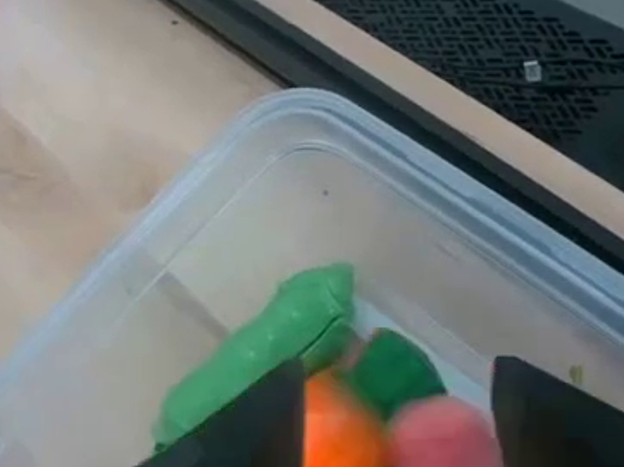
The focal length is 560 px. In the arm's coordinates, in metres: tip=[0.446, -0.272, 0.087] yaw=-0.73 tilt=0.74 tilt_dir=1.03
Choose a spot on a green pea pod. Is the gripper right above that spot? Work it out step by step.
Green pea pod: pixel (300, 328)
Spot straight below the gripper: (418, 419)
Error right in the image ≈ -0.037 m
Error up in the image ≈ 0.031 m
Image right, in the arm's axes = (cos(yaw), sin(yaw)) = (cos(-0.73), sin(-0.73)) = (0.745, -0.667)
Image up, in the arm's axes = (-sin(yaw), cos(yaw)) = (0.667, 0.745)
Move = error right × image right + error up × image up = -0.037 × (0.745, -0.667) + 0.031 × (0.667, 0.745) = (-0.007, 0.048) m
New position = tip + move = (0.446, -0.272) + (-0.007, 0.048) = (0.439, -0.224) m
Length of the move = √((-0.007)² + 0.048²) = 0.049 m
Lined up (within 0.02 m)? 0.049 ≥ 0.02, so no
